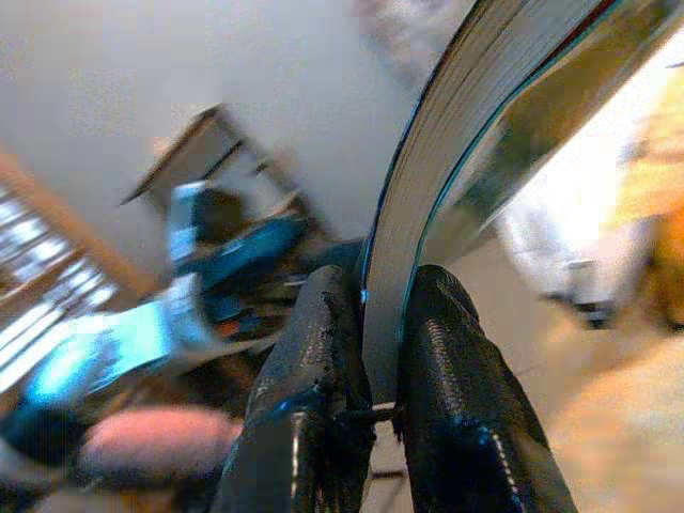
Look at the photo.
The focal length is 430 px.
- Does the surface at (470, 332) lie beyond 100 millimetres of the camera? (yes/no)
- no
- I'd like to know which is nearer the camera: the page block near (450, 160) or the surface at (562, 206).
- I'd say the page block near (450, 160).
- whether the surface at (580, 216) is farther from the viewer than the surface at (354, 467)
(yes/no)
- yes
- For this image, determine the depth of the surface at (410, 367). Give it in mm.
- The depth is 69 millimetres.
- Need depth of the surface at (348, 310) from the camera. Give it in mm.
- 75 millimetres or so.
